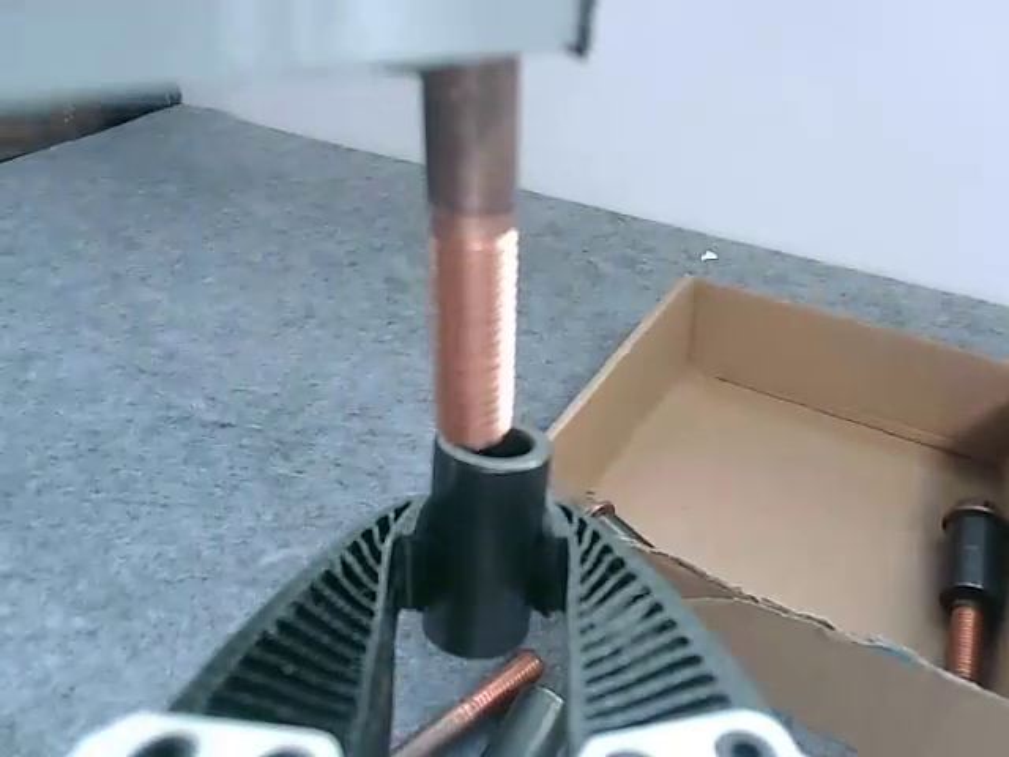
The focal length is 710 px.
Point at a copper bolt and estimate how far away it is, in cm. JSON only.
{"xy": [470, 101], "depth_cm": 7.7}
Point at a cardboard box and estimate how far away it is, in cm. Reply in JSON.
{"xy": [790, 448], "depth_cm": 30.2}
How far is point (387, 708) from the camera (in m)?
0.09
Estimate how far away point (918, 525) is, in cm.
26.9
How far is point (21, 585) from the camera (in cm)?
25.0
